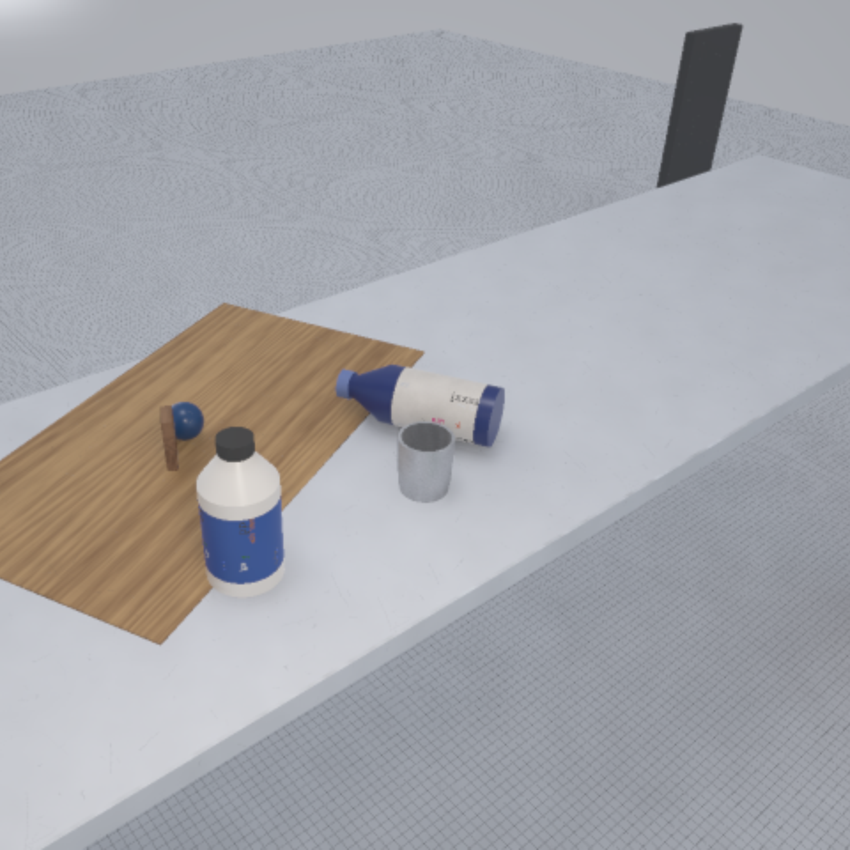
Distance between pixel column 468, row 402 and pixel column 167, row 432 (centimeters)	29
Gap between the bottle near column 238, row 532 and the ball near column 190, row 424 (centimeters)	16
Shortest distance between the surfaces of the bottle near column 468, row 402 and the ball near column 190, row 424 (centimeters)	14
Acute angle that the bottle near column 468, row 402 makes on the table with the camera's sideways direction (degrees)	19
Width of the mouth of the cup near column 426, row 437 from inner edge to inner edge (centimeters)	5
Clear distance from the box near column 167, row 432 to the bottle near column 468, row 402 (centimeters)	17
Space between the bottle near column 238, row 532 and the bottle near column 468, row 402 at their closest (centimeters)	20
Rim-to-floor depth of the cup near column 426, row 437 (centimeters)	5
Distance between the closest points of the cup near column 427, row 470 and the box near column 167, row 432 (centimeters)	21
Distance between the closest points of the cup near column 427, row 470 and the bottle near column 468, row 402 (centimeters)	4
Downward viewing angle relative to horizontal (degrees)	34
